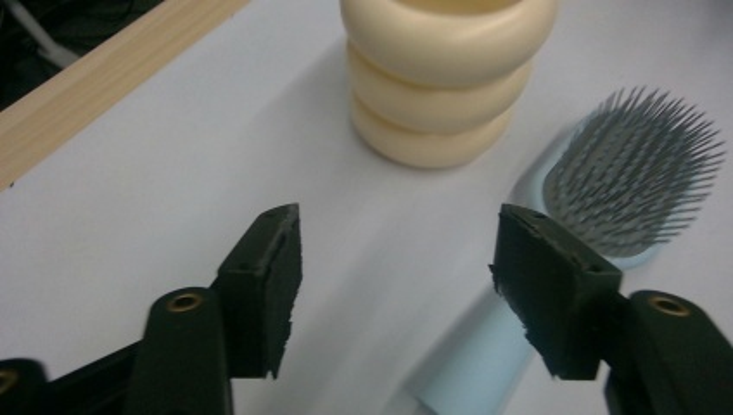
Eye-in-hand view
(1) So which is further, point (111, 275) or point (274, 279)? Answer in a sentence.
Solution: Comparing how far point (111, 275) and point (274, 279) are from the camera, the farther is point (111, 275).
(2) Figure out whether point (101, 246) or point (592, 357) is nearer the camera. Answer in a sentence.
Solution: Between point (592, 357) and point (101, 246), the one that comes first in depth is point (592, 357).
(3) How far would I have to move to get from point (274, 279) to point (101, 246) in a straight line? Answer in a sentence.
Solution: The real-world distance between point (274, 279) and point (101, 246) is approximately 196 millimeters.
